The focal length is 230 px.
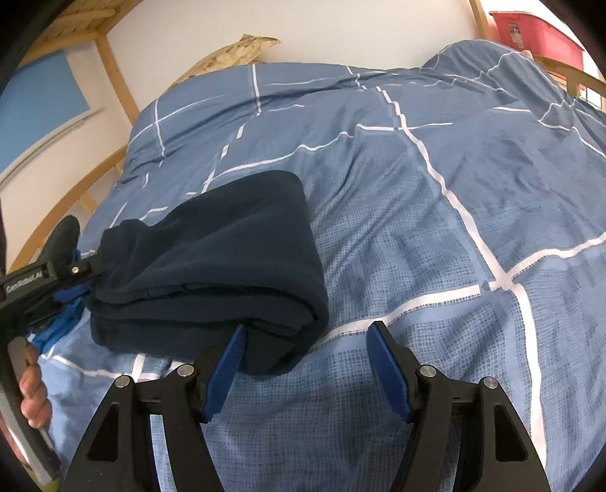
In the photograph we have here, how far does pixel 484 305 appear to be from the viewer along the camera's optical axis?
0.099 m

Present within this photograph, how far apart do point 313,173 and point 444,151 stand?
157 millimetres

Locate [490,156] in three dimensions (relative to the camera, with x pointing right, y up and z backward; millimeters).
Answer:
(210, 119, -184)

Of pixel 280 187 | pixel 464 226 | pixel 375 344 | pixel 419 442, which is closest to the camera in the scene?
pixel 419 442

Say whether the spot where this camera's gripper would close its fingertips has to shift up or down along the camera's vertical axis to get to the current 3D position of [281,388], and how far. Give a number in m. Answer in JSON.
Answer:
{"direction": "down", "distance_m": 0.032}

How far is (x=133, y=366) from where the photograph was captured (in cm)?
14.3

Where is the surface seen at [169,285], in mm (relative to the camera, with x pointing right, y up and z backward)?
(-77, -14, -115)

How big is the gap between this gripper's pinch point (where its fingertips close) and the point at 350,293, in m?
0.032

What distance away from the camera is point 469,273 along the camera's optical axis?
11.7 cm

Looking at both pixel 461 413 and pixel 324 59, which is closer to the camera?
pixel 461 413

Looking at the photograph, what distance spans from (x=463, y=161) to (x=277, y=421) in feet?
0.916

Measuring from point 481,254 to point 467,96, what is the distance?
444mm

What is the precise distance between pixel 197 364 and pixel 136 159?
0.862m

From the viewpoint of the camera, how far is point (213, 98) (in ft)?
1.777

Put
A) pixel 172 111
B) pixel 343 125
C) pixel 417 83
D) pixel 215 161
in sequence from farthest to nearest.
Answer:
pixel 172 111
pixel 417 83
pixel 215 161
pixel 343 125

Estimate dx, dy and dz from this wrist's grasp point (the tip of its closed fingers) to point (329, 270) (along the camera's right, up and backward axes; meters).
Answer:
(0.015, 0.030, -0.028)

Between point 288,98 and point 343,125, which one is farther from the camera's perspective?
point 288,98

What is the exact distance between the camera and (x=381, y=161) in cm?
23.1

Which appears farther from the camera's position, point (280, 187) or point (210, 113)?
point (210, 113)

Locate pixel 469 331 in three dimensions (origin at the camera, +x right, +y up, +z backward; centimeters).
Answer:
(8.2, -3.6, -9.3)

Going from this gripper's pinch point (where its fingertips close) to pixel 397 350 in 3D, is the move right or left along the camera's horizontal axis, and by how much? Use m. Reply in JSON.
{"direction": "right", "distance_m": 0.035}

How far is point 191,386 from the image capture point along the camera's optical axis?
0.214ft

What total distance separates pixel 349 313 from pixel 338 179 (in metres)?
0.150

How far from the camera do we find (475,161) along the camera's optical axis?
7.38 inches

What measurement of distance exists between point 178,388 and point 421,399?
0.267ft

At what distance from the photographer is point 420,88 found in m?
0.375

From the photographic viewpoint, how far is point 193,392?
6.4cm
